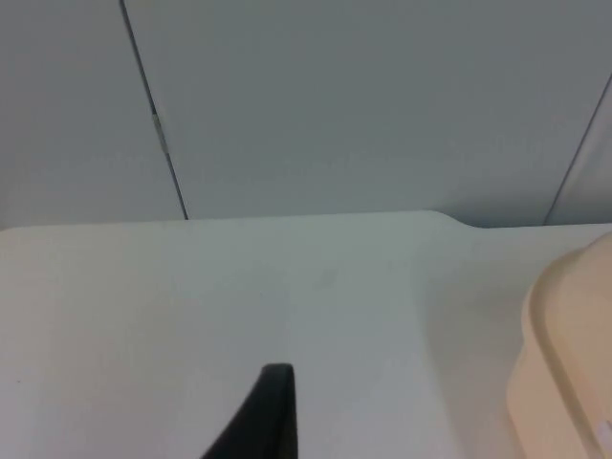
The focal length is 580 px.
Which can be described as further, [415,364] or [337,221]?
[337,221]

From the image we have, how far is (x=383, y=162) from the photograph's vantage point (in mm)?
586

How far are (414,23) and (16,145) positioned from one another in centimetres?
37.2

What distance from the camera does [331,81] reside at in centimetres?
50.6

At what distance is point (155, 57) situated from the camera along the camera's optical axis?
1.573 feet

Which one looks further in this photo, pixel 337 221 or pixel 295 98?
pixel 337 221

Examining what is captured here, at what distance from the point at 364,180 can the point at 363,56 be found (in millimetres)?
147

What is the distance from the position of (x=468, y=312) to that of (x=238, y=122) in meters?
0.279

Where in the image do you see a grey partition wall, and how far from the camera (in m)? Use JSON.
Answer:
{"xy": [363, 106], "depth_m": 0.529}

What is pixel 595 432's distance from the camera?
35.0 centimetres

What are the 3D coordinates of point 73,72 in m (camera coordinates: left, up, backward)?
(0.194, 0.138, -0.487)

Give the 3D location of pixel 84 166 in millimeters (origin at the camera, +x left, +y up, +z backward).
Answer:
(218, 71, -572)

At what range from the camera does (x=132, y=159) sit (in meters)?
0.567

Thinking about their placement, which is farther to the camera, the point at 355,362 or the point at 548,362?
the point at 355,362

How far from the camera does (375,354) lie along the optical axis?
0.532 meters

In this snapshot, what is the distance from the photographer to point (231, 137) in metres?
0.550

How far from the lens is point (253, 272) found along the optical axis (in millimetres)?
594

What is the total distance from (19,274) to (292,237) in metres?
0.278
